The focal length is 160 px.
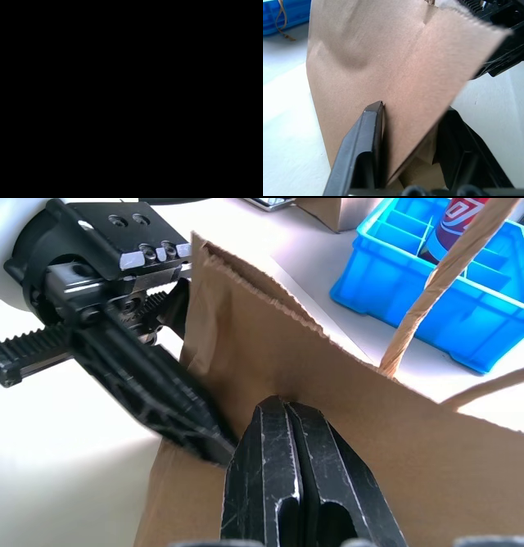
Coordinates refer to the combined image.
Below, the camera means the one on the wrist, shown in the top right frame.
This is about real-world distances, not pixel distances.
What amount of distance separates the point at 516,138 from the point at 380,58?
0.205 meters

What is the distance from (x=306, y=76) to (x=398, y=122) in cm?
19.2

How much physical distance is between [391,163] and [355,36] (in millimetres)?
98

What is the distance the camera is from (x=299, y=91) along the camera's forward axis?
200 mm

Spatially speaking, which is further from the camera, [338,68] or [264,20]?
[264,20]

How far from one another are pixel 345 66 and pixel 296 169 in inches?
4.19

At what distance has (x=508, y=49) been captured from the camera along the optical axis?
3.24 inches

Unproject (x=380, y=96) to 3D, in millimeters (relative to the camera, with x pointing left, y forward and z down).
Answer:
(8, 101, -1)

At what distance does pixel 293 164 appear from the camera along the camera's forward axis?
0.493 ft

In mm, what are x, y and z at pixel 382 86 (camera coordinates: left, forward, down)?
(7, 102, -8)

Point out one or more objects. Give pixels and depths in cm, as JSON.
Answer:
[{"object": "paper wall", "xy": [385, 61], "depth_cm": 10.2}]

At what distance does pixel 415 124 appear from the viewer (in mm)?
67

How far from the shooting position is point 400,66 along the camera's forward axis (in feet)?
0.300

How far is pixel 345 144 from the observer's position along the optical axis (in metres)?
0.063

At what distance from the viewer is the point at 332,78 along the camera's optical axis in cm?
15.7

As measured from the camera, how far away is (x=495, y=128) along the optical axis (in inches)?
8.18

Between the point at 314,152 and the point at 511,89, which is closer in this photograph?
the point at 314,152

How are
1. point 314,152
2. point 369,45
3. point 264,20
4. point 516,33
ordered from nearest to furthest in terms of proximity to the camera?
1. point 516,33
2. point 369,45
3. point 314,152
4. point 264,20
